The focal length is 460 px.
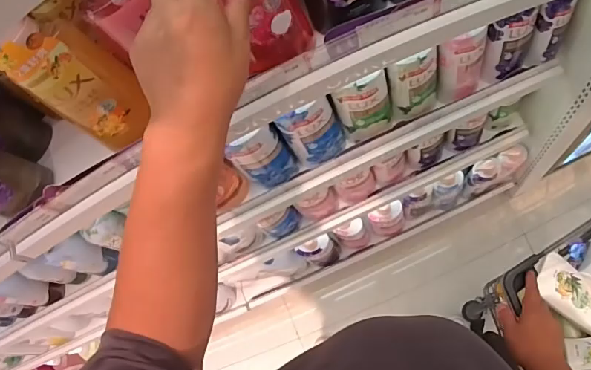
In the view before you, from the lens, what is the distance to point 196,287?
0.338 meters

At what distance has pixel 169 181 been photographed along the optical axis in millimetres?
315

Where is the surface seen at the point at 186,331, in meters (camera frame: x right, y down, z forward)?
(-0.086, 0.113, 0.336)

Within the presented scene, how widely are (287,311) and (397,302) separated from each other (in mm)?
363

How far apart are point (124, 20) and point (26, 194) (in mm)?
302

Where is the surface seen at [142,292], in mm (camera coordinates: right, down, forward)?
(-116, 79, 325)

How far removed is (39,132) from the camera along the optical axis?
0.545 meters

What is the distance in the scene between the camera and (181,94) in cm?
30.0

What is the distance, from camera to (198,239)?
331 mm

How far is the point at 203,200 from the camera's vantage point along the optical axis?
32.5 centimetres

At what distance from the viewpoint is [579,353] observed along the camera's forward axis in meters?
0.623

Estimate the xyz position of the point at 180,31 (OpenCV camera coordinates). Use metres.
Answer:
(-0.076, -0.103, 0.286)

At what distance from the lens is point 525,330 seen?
1.678 ft

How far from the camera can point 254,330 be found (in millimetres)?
1475

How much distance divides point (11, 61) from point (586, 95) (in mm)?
865
